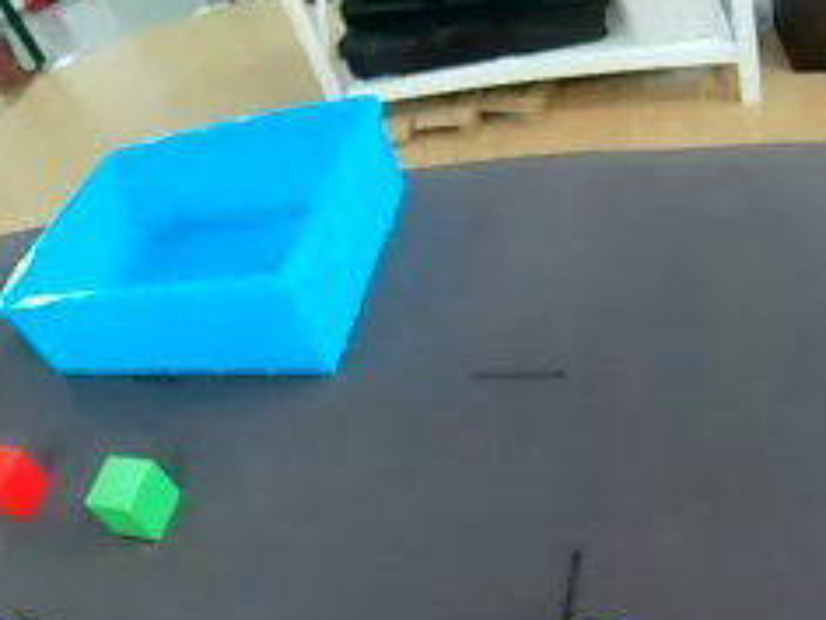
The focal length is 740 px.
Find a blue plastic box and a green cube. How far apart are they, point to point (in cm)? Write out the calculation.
Blue plastic box: at (215, 250), depth ≈ 51.3 cm
Green cube: at (131, 495), depth ≈ 35.0 cm
Difference in the image plane ≈ 15.0 cm
Depth difference = 51.3 - 35.0 = 16.3 cm
Straight-line distance = √(difference in the image plane² + depth difference²) = √(15.0² + 16.3²) = 22.2 cm
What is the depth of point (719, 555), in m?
0.251
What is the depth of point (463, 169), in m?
0.472
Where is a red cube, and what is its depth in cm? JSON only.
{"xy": [12, 481], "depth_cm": 40.0}
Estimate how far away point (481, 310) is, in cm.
38.3
